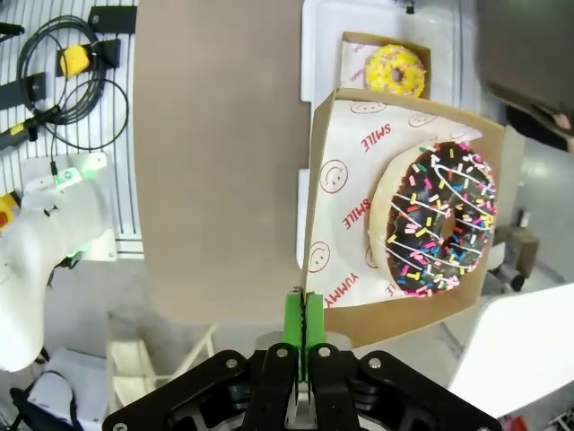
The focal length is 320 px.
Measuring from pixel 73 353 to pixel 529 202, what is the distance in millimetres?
2887

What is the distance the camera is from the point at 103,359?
1595 millimetres

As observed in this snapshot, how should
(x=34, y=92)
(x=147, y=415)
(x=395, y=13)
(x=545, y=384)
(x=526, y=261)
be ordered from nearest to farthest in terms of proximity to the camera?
(x=147, y=415)
(x=395, y=13)
(x=34, y=92)
(x=545, y=384)
(x=526, y=261)

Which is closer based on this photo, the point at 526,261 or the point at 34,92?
the point at 34,92

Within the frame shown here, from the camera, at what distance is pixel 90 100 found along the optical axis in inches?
20.98

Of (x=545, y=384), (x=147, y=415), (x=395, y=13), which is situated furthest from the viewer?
(x=545, y=384)

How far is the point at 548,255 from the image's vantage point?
1718 millimetres

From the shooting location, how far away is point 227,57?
1.392ft

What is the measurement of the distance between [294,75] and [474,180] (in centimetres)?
34.5

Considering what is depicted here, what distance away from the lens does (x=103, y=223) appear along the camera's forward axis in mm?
615

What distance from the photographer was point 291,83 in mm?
447

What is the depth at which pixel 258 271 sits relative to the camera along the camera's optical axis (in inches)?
21.49

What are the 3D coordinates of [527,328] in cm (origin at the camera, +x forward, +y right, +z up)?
(73.3, 70.2, -30.5)

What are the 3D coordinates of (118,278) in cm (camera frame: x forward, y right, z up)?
(145.2, -83.5, -27.3)

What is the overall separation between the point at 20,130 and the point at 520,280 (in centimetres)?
169.2

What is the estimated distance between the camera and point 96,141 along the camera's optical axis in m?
0.57

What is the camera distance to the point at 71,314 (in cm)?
149.1

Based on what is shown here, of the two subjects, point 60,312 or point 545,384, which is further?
point 60,312

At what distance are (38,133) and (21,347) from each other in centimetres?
46.0

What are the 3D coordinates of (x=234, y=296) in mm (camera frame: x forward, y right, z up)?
(558, -93, -128)

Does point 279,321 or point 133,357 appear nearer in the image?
point 279,321

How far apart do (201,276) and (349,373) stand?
47.8cm

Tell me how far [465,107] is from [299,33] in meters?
0.29
